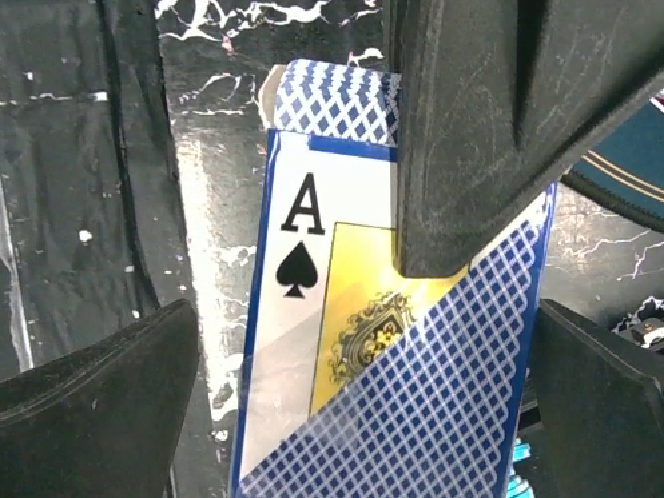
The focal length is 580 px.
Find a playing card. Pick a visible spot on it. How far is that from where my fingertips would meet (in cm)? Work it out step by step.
Where the fingertips would meet: at (362, 308), depth ≈ 14.9 cm
Playing card: at (386, 362), depth ≈ 12.9 cm
Forward = object depth − fingertip depth = 12.9 − 14.9 = -2.0 cm
Right of the fingertips ≈ 0.6 cm
Down from the fingertips ≈ 1.0 cm
Straight-line distance = √(forward² + right² + down²) = √((-2.0)² + 0.6² + 1.0²) = 2.3 cm
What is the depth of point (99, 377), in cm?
9.4
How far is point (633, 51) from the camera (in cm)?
11.0
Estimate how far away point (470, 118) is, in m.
0.11
